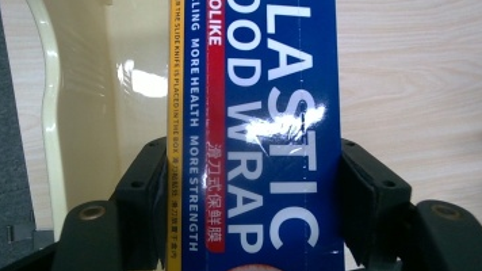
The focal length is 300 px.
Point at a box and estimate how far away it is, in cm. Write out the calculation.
Position in the image: (256, 243)
Edges: (168, 138), (339, 138)
Span in pixels = 339 − 168 = 171 px
Real span ≈ 5.3 cm
Distance = focal length × real span ÷ span in pixels = 300 × 5.3 ÷ 171 = 9.3 cm
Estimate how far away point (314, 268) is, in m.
0.086
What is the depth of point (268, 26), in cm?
9.3
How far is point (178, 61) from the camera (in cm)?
9.0
